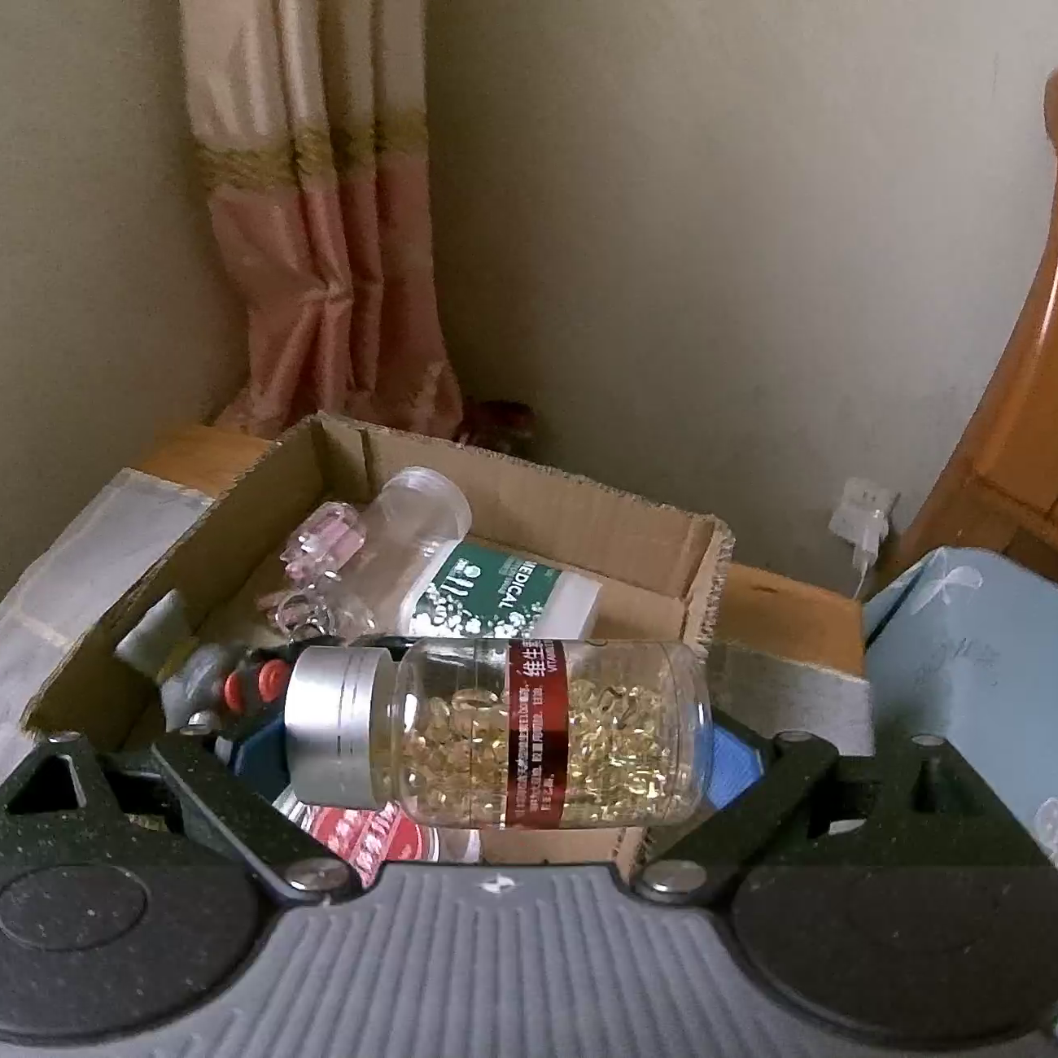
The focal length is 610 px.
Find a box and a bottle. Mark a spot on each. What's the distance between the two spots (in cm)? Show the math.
Box: pixel (542, 496), depth ≈ 32.5 cm
Bottle: pixel (518, 732), depth ≈ 10.7 cm
Gap across the image ≈ 6.8 cm
Depth gap = 32.5 − 10.7 = 21.8 cm
Total distance = √(gap across the image² + depth gap²) = √(6.8² + 21.8²) = 22.8 cm
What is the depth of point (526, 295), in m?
0.823
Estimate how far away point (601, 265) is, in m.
0.745
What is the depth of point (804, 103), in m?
0.478
